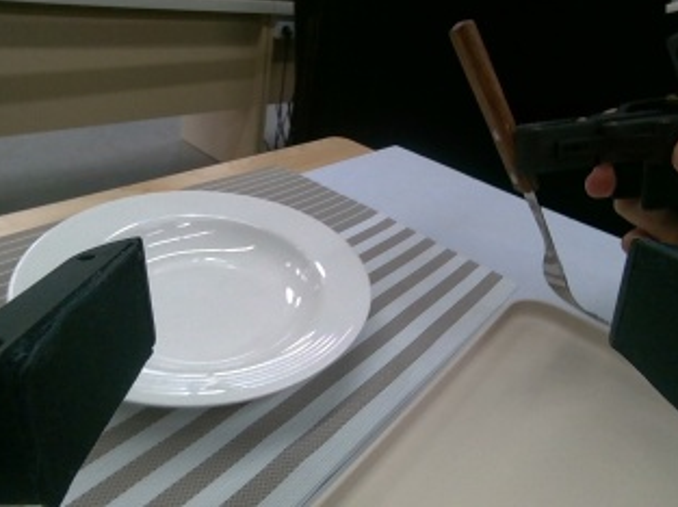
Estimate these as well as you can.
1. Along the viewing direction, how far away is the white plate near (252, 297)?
33 cm.
